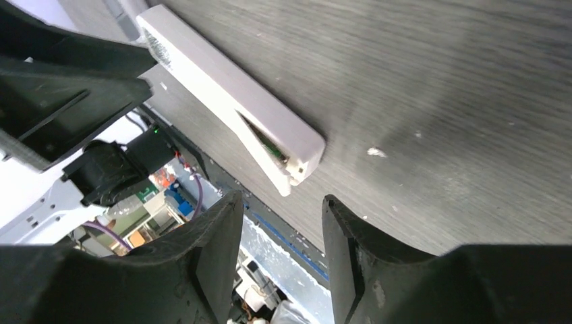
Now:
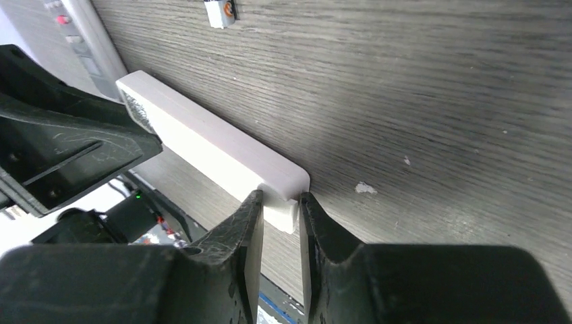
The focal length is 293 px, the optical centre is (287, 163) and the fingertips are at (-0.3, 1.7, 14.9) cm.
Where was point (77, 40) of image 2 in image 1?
out of view
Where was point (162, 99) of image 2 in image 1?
[184, 43]
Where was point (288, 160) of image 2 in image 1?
[306, 123]
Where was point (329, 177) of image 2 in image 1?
[343, 138]
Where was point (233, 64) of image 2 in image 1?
[258, 21]
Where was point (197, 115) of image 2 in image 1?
[219, 66]
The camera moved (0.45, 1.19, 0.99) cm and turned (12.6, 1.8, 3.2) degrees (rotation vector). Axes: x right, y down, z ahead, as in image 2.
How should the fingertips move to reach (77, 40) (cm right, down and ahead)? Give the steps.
Same point in image 1: out of view, so can't triangulate
Depth: about 21.7 cm
Right of the camera: about -15.8 cm
Down from the camera: about -9.2 cm
From the fingertips = (right, down, depth) - fingertips = (-15.8, -9.2, 21.7) - (-0.3, 1.7, 14.9) = (-15.5, -10.9, 6.8) cm
Between the fingers? no
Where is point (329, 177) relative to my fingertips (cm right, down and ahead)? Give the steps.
Same point in image 1: (343, 138)
Lens distortion: small
With the camera's turn undone = (343, 138) rotated by (-12.6, -1.8, -3.2) degrees = (334, 200)
Disparity in y = 200 - 177 = 23 px
Pixels from centre = 200 - 163 = 37 px
Depth = (focal length * move down - pixels from centre * move ahead) / disparity = (293 * 1.19 - 37 * 0.99) / 23 = (348.67 - 36.63) / 23 = 312.04 / 23 = 13.6 cm
Right of the camera = (x - centre x) * depth / focal length = (329 - 287) * 13.6 / 293 = 1.9 cm
Down from the camera = (y - centre y) * depth / focal length = (177 - 163) * 13.6 / 293 = 0.6 cm
From the fingertips = (right, down, depth) - fingertips = (1.9, 0.6, 13.6) - (-0.3, 1.7, 14.9) = (2.2, -1.1, -1.3) cm
Between the fingers? maybe
